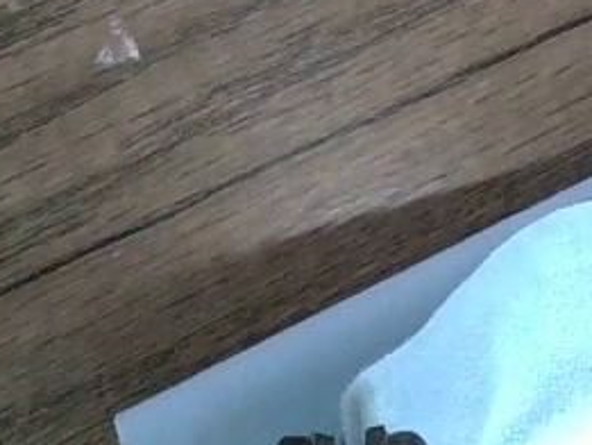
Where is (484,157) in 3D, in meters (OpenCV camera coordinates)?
(0.027, -0.009, 0.124)

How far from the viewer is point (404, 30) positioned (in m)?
0.120

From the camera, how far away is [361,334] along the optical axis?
0.121 m

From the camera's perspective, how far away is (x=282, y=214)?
120 mm

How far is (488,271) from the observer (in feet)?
0.382

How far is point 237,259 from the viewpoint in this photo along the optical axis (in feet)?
0.394

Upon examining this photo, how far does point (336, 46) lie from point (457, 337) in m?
0.042

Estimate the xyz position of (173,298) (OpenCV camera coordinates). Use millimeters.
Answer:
(-16, 10, 119)

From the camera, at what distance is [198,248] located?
119 millimetres

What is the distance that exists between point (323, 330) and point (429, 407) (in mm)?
17

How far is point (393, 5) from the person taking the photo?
119 millimetres

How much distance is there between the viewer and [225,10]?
0.115 metres

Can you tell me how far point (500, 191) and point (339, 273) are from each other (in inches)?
1.02

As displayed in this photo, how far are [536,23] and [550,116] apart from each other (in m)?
0.013

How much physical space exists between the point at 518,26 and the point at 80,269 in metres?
0.068

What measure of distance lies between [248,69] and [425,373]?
4.6 centimetres

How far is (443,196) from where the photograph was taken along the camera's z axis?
0.407 feet

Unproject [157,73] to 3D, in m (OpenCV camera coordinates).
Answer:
(-0.018, -0.019, 0.115)
